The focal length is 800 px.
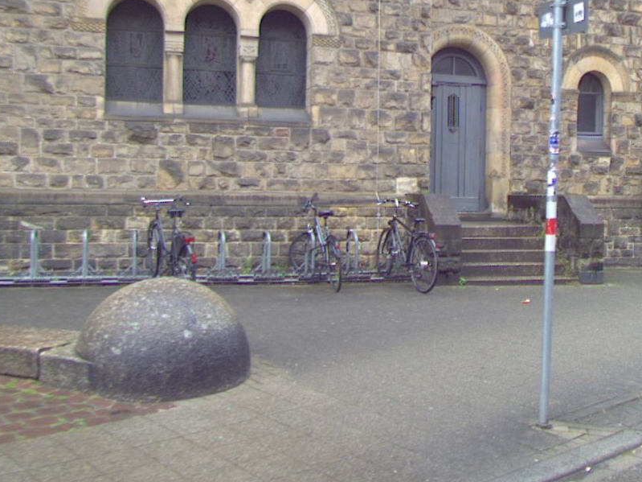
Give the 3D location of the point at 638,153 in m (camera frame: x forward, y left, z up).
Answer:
(14.01, -5.73, 1.52)

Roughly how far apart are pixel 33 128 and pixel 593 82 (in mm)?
9420

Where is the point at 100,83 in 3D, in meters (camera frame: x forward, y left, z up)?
(10.79, 2.94, 2.04)

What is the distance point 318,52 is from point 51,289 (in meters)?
4.77

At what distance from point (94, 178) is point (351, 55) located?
13.0 feet

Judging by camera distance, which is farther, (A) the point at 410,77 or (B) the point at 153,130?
(A) the point at 410,77

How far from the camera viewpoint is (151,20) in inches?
444

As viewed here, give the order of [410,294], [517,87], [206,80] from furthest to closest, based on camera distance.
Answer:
[517,87] → [206,80] → [410,294]

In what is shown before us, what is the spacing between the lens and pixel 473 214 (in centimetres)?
1328

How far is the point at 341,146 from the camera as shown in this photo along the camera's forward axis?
11.6 m

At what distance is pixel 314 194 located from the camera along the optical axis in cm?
1118

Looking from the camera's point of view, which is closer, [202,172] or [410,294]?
[410,294]

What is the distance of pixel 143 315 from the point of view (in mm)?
5672

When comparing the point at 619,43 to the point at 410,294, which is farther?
the point at 619,43

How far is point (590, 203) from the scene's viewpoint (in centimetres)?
1152

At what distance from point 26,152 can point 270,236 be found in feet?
11.1

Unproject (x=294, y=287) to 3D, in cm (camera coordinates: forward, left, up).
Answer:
(1040, 32, -58)

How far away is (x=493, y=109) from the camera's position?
43.9ft

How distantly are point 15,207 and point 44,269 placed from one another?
86 centimetres

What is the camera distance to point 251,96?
37.3ft

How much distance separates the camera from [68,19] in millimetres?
10626

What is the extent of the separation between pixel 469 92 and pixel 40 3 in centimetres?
690

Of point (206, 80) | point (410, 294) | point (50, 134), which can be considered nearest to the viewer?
point (410, 294)
